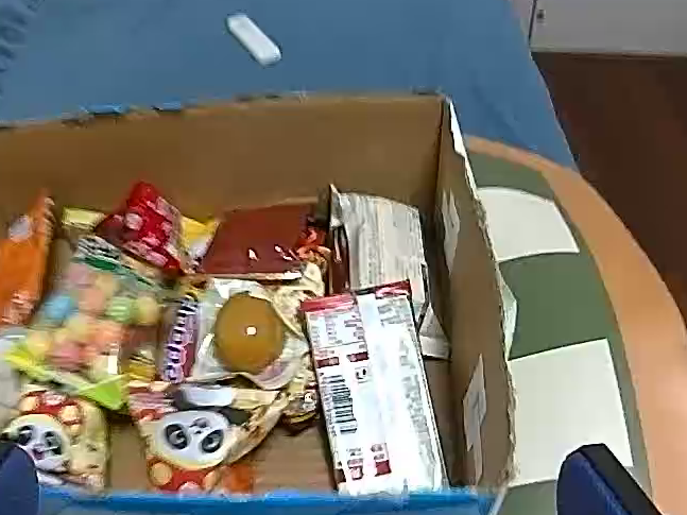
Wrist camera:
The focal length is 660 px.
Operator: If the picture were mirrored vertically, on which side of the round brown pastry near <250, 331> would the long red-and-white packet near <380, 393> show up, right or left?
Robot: Right
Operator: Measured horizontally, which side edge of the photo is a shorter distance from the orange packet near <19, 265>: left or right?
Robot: Left
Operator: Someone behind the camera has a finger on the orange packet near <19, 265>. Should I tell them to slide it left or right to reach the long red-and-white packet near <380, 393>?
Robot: Right
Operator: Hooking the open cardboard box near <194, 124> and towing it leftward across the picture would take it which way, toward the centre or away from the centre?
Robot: Away from the centre
